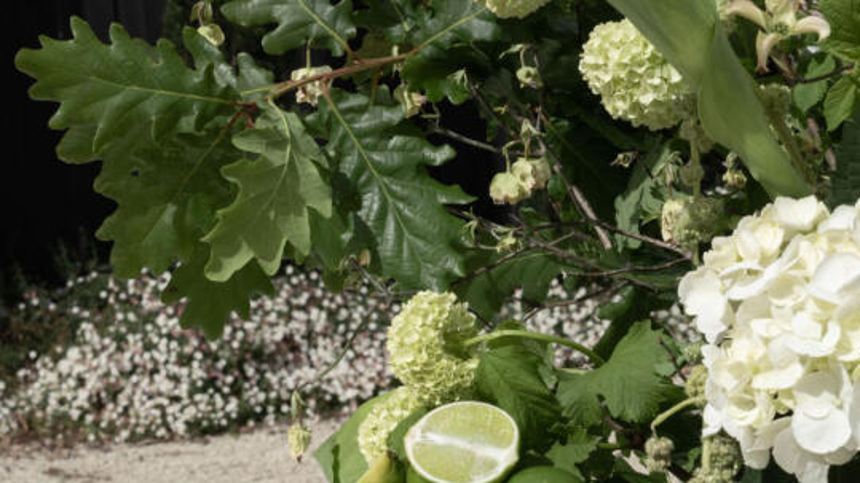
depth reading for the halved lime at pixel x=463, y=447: 1.058 m.
